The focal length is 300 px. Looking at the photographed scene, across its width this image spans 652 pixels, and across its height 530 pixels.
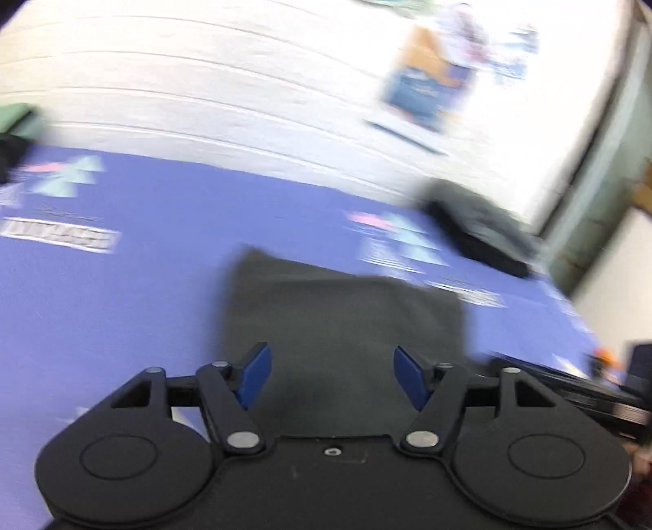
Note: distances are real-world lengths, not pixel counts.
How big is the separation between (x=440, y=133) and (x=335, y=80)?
0.276 meters

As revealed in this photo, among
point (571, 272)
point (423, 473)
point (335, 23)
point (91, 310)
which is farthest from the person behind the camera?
point (571, 272)

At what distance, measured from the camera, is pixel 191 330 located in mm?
231

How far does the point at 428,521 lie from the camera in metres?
0.038

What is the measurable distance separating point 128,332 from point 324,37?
0.556m

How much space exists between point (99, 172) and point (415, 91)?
61.4 cm

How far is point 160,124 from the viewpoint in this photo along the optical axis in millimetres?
447

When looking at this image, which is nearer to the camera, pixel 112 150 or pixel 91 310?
pixel 91 310

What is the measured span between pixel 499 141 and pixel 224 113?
0.673m

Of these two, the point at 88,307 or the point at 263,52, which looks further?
the point at 263,52

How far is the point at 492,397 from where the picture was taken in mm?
84

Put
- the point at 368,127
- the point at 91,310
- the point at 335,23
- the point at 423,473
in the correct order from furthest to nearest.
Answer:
1. the point at 368,127
2. the point at 335,23
3. the point at 91,310
4. the point at 423,473

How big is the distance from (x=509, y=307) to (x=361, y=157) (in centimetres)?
43.2

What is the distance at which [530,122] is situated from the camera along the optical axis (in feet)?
2.084

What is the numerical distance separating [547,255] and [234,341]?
120.0 cm

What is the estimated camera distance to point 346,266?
1.286 feet

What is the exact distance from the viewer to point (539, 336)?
472 millimetres

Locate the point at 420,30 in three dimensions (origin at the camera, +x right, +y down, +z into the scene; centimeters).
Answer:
(17.2, -50.3, 44.0)

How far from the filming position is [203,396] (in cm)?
7.6

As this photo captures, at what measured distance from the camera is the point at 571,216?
0.876 metres

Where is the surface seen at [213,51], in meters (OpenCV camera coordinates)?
(-0.216, -0.402, 0.391)

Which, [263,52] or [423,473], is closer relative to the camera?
[423,473]

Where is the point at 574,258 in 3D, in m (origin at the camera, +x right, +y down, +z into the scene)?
(1.139, -0.096, 1.105)
